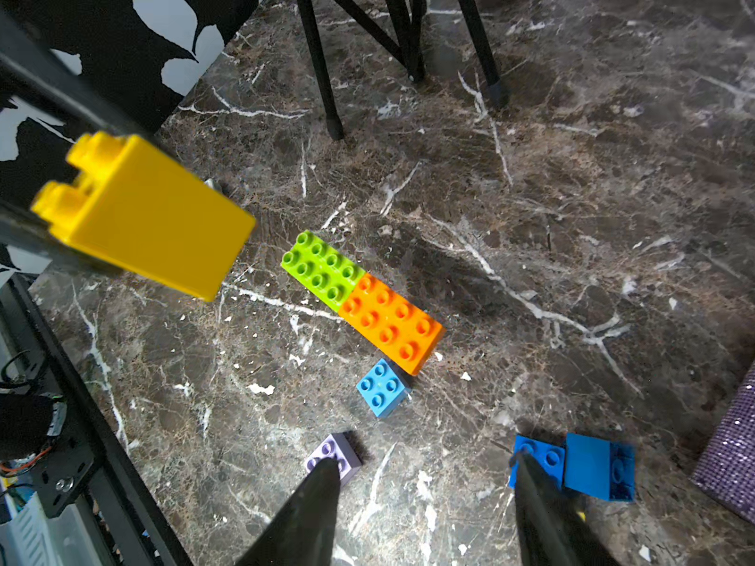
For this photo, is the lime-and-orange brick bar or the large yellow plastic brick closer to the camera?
For the lime-and-orange brick bar versus the large yellow plastic brick, closer to the camera is the large yellow plastic brick.

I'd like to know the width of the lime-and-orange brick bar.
A grasp on the lime-and-orange brick bar requires a jaw opening of about 3.1 cm.

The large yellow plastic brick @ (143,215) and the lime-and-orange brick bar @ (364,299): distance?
The segment joining the large yellow plastic brick and the lime-and-orange brick bar has a length of 12.1 cm.

